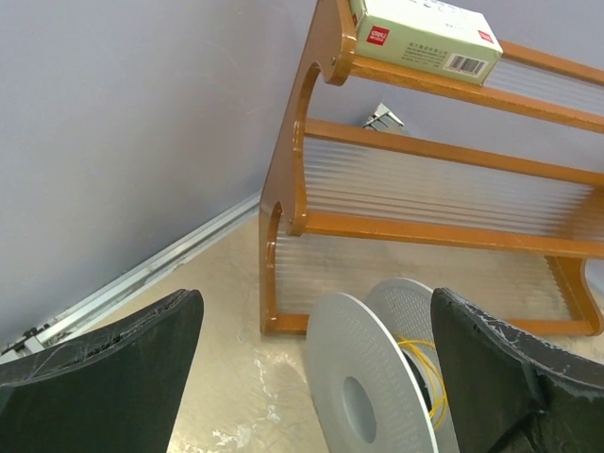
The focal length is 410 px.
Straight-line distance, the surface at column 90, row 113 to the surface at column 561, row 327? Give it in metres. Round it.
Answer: 0.61
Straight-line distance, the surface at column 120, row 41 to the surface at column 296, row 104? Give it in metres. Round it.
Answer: 0.15
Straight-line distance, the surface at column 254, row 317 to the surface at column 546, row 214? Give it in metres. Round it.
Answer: 0.44
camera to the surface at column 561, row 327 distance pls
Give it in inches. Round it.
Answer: 21
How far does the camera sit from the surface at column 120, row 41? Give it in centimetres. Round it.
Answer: 30
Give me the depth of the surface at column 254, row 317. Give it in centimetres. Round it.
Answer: 46
